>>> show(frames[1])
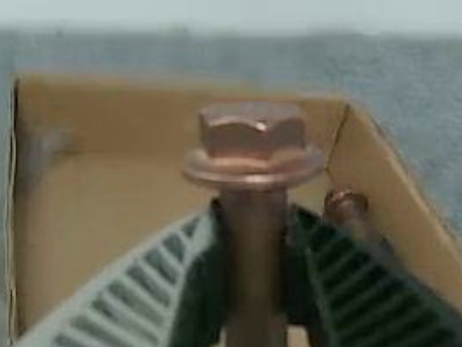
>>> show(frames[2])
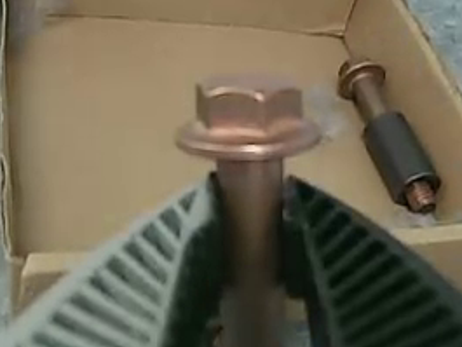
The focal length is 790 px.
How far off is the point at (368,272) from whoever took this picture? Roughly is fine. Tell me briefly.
Depth: 0.10 m.
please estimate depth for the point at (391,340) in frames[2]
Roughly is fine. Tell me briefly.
0.09 m.
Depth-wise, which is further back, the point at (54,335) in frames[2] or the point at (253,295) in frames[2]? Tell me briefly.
Farther: the point at (253,295) in frames[2]
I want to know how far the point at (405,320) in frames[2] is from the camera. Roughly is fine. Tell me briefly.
I'd estimate 0.09 m.
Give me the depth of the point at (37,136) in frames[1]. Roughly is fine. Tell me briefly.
About 0.46 m.
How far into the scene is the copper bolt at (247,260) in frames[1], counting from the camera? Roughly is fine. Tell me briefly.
Maybe 0.12 m.
